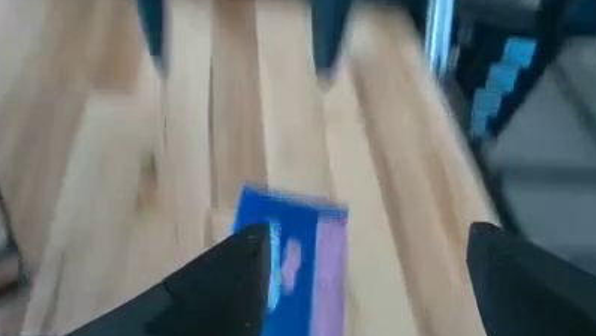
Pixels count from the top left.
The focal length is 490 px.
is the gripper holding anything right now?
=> it doesn't look like it, the dark fingers are spread apart with nothing clearly gripped.
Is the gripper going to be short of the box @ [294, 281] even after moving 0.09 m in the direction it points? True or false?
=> False.
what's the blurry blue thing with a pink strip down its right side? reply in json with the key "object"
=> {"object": "box"}
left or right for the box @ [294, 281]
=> left
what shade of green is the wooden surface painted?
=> it isn't green, it's a pale natural wood colour.
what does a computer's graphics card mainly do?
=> it handles drawing images and video so they can be shown on a screen.
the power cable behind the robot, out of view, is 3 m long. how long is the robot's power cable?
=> 3 m
